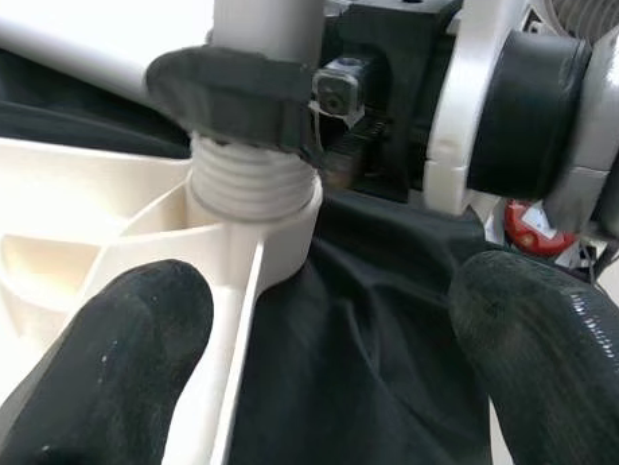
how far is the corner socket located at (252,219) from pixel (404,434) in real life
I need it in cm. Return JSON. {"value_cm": 9.2}
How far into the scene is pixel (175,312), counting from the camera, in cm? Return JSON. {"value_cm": 8.5}
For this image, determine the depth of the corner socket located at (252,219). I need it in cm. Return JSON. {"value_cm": 19.4}
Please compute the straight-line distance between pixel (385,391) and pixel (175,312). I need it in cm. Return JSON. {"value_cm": 13.0}
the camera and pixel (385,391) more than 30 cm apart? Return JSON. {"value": false}
